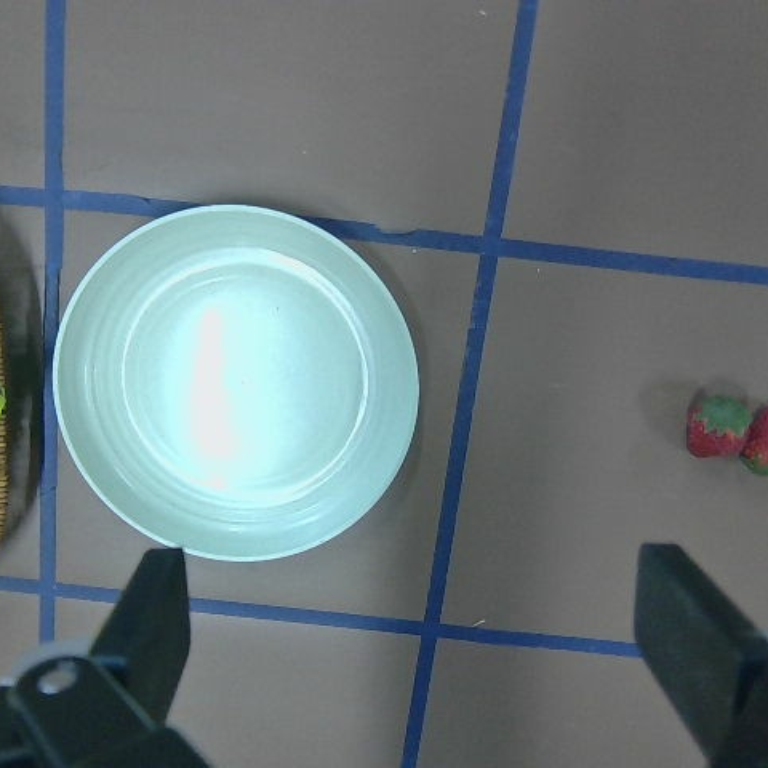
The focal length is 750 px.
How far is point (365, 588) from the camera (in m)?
0.461
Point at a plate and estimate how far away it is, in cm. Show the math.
Pixel: (236, 372)
Endpoints: (53, 382), (416, 382)
Span in pixels = 416 − 53 = 363 px
Real span ≈ 19.6 cm
Depth = focal length × real span ÷ span in pixels = 750 × 19.6 ÷ 363 = 40.5 cm
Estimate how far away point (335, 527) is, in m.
0.424
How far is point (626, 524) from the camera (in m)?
0.448
